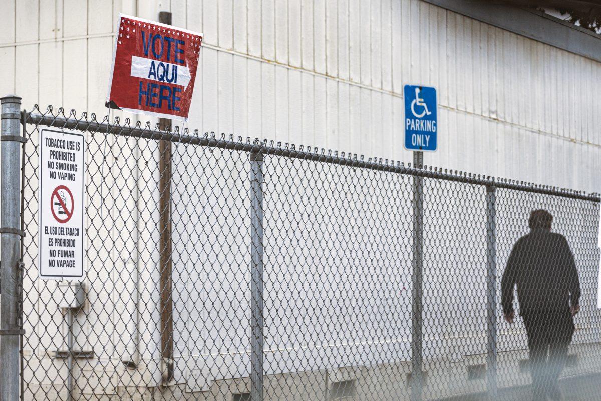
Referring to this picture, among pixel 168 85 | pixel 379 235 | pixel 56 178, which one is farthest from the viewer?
pixel 379 235

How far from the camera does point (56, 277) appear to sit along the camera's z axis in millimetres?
6648

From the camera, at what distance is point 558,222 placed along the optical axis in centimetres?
1487

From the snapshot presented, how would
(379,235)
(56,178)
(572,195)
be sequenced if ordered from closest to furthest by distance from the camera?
(56,178) < (572,195) < (379,235)

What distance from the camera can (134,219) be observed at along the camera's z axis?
13.5 m

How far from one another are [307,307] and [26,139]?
8.21 m

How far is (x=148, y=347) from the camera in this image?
12.9 m

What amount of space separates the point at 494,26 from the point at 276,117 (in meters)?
7.12

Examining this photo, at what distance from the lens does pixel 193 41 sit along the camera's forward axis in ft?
27.6

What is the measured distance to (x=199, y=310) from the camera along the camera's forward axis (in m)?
13.8

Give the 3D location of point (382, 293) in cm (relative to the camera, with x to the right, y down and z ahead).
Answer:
(89, 101, 1712)

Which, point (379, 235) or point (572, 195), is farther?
point (379, 235)

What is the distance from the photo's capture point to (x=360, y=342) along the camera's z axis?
14.5 meters

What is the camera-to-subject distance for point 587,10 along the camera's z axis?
2541cm

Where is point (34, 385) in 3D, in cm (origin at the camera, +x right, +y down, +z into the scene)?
(-230, 160, 1362)

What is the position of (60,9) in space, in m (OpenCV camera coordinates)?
(-2.17, -1.73, 14.27)

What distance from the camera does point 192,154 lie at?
14.0 metres

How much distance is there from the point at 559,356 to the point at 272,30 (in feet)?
14.0

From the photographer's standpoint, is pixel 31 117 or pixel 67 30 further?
pixel 67 30

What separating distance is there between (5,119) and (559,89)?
724 inches

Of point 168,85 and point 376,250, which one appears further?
point 376,250

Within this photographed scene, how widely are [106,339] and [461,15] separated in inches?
363

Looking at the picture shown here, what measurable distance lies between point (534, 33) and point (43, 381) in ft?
39.1
